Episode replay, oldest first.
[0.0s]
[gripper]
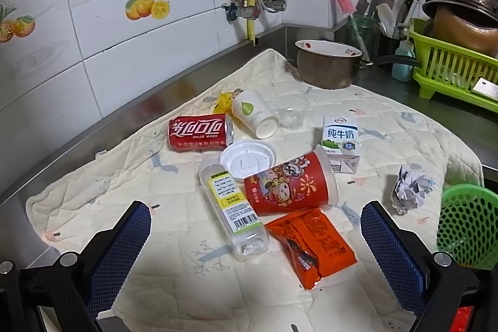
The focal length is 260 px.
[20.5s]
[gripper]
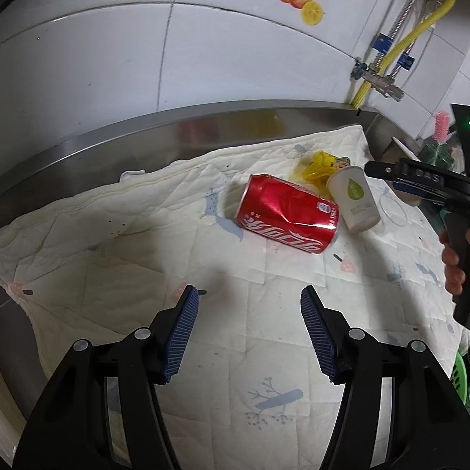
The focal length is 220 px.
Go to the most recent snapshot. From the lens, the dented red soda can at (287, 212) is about 22.3 centimeters away.
